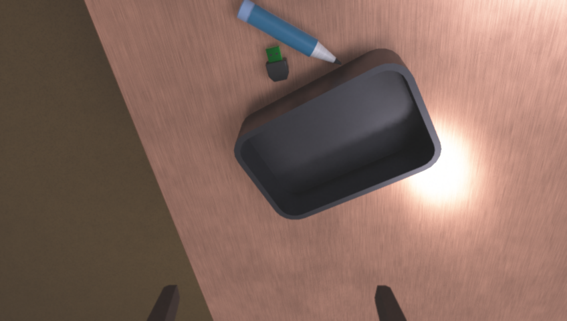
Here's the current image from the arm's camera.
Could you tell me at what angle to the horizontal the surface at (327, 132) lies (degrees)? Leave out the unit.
0
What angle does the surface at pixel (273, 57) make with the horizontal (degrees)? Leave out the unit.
0
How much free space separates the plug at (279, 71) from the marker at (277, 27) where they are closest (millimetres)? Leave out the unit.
5
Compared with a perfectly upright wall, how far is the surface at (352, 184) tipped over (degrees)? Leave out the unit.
0
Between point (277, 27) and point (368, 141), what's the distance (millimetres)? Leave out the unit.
141
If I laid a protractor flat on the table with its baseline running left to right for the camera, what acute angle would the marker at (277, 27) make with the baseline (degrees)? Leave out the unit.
28
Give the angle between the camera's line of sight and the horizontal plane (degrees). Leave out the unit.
57
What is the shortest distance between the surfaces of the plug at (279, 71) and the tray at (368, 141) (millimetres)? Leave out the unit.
15
